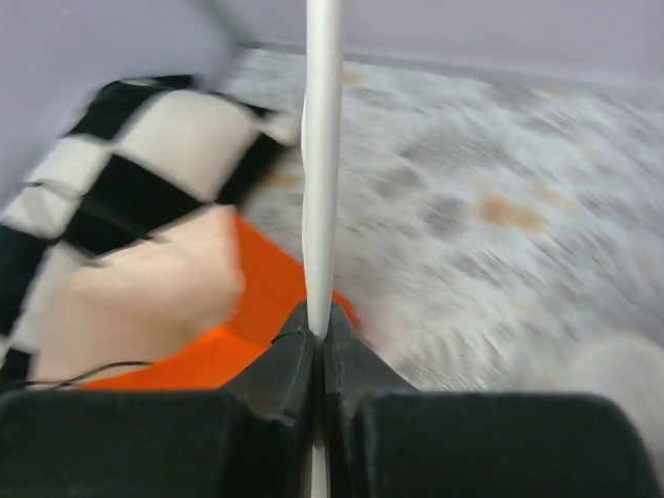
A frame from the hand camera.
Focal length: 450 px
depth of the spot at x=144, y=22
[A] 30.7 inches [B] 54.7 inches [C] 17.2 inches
A
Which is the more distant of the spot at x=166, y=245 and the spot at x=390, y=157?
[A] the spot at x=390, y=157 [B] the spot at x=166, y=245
A
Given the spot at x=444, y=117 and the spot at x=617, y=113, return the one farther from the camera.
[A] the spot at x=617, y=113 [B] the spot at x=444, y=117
B
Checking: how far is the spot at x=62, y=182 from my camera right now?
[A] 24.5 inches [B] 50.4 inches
A
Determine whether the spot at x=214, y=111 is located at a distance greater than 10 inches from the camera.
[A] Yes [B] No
A
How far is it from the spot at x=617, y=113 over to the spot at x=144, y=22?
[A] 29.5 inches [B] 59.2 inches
A
